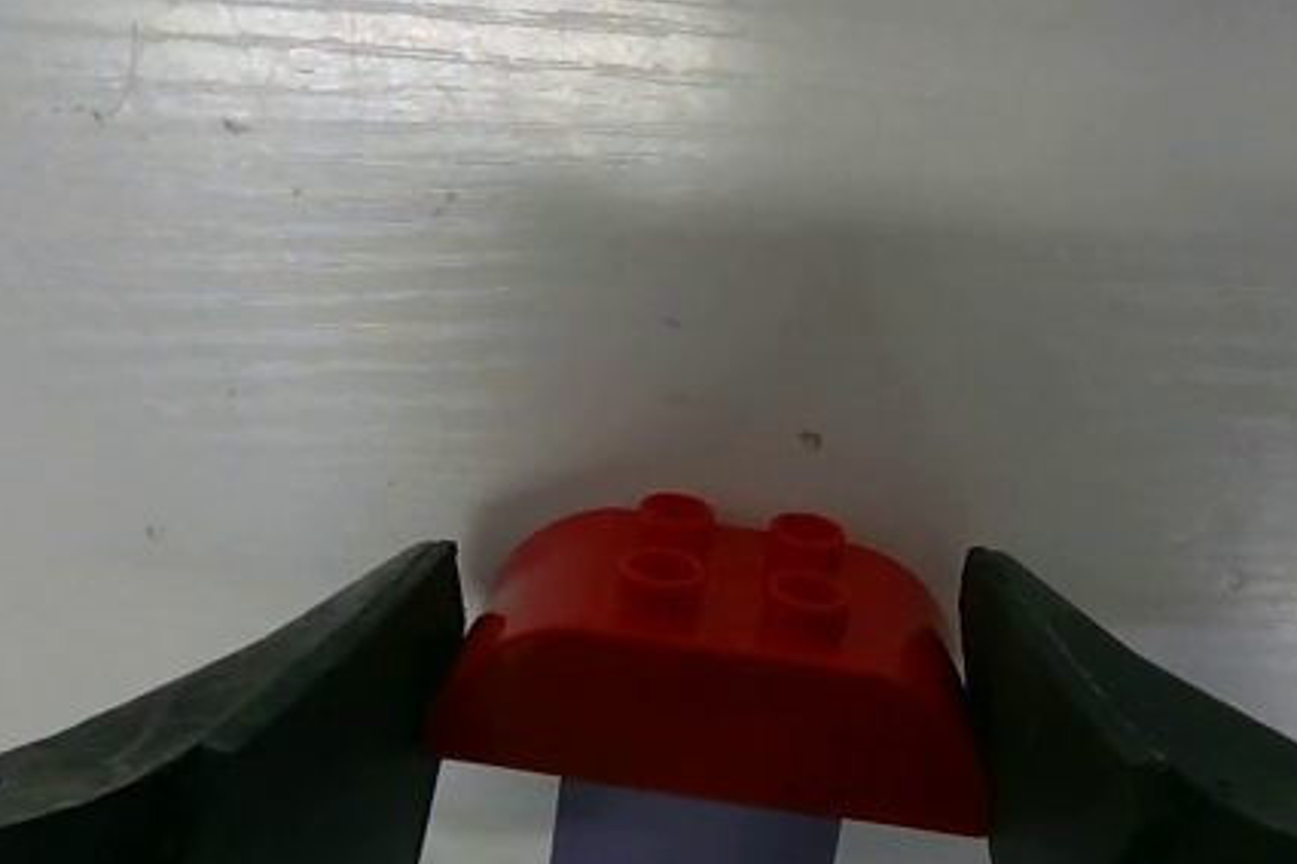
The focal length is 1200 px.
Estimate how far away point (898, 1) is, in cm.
13.2
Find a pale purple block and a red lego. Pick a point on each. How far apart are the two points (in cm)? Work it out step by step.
Pale purple block: at (657, 862), depth ≈ 13.7 cm
Red lego: at (672, 648), depth ≈ 12.3 cm
Gap in the image plane ≈ 2.7 cm
Depth gap = 13.7 - 12.3 = 1.4 cm
Total distance = sqrt(gap in the image plane^2 + depth gap^2) = sqrt(2.7^2 + 1.4^2) = 3.0 cm
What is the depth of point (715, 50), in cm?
13.5
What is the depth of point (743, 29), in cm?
13.4
